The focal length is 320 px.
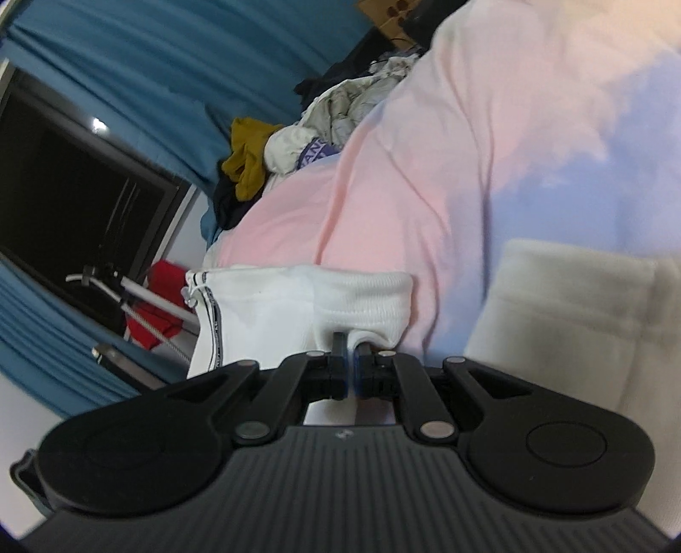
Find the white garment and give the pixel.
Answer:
(298, 306)

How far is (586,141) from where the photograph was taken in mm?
120

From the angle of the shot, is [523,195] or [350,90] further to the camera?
[350,90]

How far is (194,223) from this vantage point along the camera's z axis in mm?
1344

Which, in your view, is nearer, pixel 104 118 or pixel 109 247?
pixel 104 118

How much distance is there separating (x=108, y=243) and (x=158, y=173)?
47.3 centimetres

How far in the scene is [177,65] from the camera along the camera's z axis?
0.988 meters

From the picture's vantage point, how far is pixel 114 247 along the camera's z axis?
1.361 meters

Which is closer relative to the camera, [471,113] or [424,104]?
[471,113]

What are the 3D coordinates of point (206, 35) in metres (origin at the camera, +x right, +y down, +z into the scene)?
(-0.596, -0.997, 0.968)

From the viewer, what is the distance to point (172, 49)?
931 mm

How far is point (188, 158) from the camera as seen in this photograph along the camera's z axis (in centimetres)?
109.5

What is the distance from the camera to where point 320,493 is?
0.141 feet

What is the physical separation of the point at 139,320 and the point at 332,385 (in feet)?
4.192

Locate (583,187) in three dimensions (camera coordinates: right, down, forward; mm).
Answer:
(110, -39, 115)

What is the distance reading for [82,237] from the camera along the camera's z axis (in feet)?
4.171

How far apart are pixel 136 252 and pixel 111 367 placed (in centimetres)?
72.3

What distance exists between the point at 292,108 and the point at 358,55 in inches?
14.52
